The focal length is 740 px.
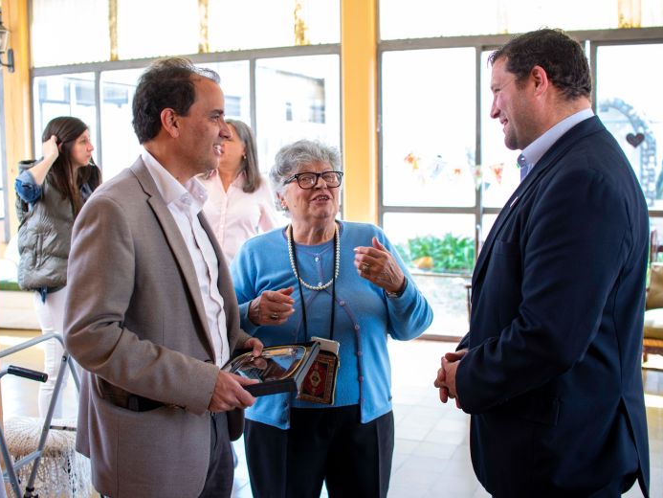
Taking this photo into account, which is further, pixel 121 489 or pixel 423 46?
pixel 423 46

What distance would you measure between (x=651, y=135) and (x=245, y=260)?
5.15m

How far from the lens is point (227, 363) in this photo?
2024mm

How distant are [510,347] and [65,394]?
174 inches

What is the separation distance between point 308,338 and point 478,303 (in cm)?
63

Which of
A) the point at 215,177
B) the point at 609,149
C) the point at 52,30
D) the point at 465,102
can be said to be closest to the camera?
the point at 609,149

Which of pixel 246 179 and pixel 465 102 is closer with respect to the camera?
pixel 246 179

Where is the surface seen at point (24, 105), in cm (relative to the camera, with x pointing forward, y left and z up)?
(891, 370, 172)

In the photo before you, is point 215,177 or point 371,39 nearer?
point 215,177

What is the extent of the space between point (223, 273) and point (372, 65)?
546 cm

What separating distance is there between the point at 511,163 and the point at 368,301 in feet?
16.1

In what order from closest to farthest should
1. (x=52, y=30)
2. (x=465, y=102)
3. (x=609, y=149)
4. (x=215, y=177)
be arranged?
(x=609, y=149), (x=215, y=177), (x=465, y=102), (x=52, y=30)

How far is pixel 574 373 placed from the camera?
170cm

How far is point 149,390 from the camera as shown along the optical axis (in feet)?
5.57

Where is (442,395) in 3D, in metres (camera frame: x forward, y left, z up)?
(2.01, -0.30, -0.39)

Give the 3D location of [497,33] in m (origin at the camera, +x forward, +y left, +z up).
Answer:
(6.80, -1.50, 1.96)

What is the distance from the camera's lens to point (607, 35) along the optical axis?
21.2ft

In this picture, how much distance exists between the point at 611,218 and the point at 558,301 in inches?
8.2

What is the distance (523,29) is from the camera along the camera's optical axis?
6.71 meters

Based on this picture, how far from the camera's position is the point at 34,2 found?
28.7ft

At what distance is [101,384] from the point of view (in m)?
1.82

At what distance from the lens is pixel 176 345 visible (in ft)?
5.89

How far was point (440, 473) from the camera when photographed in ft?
12.8
